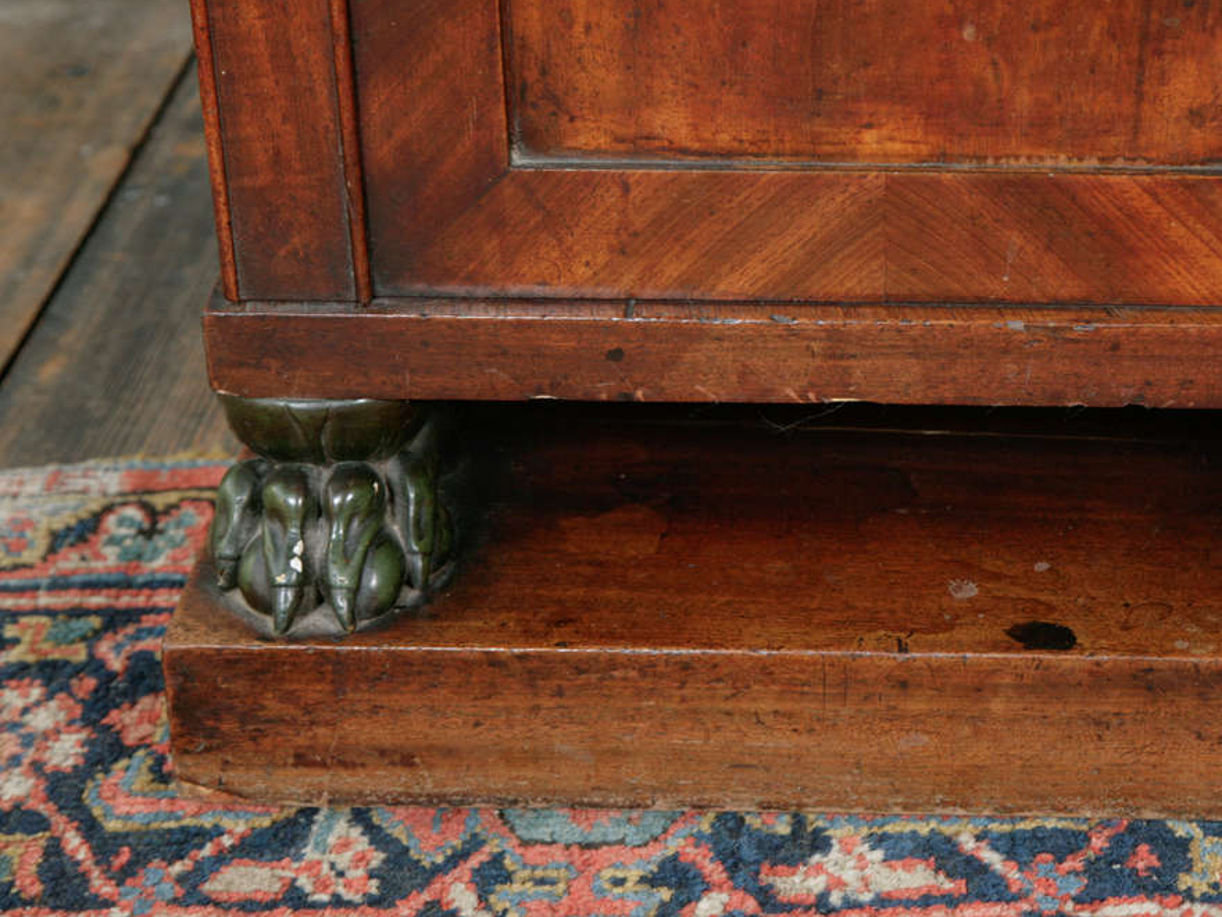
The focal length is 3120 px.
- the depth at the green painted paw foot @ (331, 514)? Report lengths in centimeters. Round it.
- 107 cm.
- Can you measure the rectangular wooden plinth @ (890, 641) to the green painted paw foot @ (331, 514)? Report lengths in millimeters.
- 198 mm.
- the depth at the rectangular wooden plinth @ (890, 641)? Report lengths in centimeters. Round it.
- 107 cm.
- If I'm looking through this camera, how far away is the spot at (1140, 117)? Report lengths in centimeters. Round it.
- 103 cm.
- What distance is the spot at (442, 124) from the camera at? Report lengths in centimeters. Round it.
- 102 cm.
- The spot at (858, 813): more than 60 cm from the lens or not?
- Yes.
